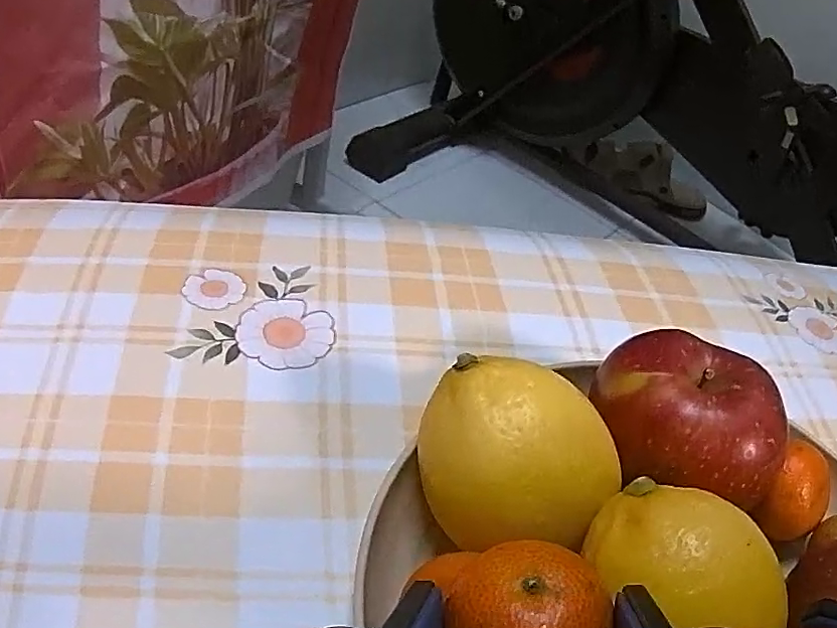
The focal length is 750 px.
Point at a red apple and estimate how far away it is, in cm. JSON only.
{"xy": [691, 410], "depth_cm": 21.8}
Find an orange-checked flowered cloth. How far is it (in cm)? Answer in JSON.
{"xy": [35, 446], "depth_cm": 21.3}
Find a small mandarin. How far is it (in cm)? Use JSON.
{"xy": [528, 623], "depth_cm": 14.4}
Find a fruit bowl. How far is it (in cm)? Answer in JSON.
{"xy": [378, 546], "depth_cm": 20.0}
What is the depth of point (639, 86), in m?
1.114
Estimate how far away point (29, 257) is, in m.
0.266
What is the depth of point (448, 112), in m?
1.322
